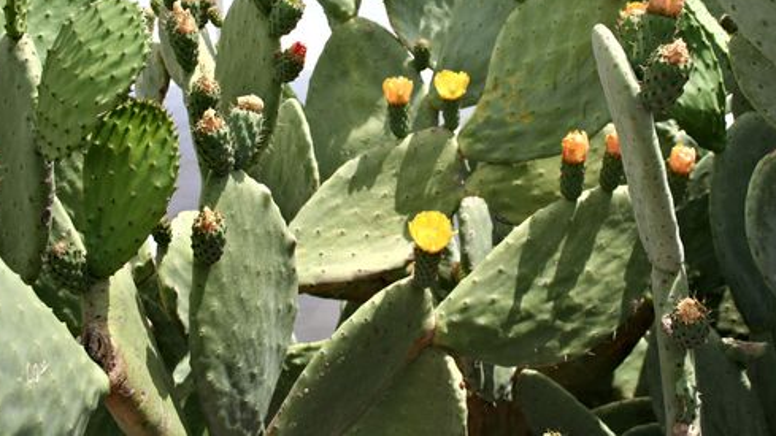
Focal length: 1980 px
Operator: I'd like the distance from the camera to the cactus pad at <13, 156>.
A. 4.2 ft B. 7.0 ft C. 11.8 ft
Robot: B
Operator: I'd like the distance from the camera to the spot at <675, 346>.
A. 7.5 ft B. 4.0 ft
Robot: A
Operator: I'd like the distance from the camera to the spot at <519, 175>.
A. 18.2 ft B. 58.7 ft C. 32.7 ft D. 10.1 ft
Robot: D
